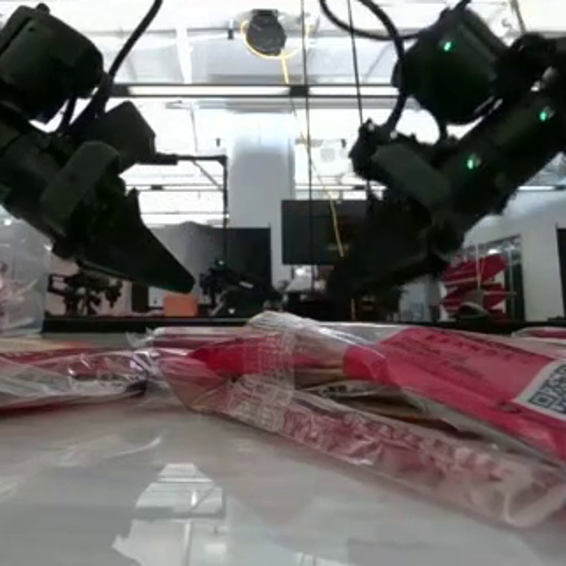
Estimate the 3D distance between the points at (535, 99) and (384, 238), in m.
0.144
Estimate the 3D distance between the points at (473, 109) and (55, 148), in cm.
30.8
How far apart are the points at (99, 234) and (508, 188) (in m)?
0.289
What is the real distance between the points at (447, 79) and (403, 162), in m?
0.109
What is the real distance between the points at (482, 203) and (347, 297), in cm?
12.1
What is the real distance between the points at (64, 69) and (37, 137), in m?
0.056
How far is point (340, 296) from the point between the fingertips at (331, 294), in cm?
1.6
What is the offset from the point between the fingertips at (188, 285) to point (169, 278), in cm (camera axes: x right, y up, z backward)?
-1.3, 0.6, 1.0
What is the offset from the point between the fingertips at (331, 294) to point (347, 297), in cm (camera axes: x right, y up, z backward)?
1.5, -0.4, -1.0
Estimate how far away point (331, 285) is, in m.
0.429
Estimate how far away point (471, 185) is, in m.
0.408
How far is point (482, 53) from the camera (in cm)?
42.0
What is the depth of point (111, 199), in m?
0.378
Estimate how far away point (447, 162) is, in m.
0.419
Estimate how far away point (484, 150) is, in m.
0.409
